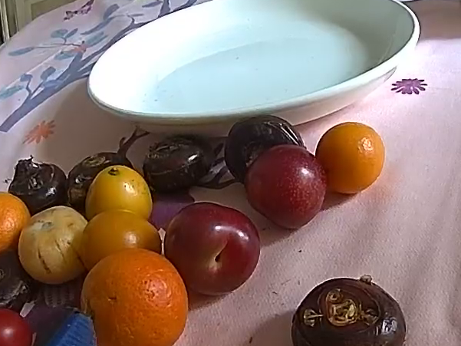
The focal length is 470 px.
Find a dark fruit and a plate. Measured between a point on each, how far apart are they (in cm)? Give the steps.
Dark fruit: at (344, 314), depth ≈ 16.4 cm
Plate: at (298, 55), depth ≈ 37.5 cm
Offset across the image ≈ 14.9 cm
Depth offset = 37.5 - 16.4 = 21.1 cm
Straight-line distance = √(offset across the image² + depth offset²) = √(14.9² + 21.1²) = 25.8 cm
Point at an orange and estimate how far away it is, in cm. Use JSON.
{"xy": [136, 304], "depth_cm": 16.2}
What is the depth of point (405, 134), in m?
0.278
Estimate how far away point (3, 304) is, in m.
0.195
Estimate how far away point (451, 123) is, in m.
0.279
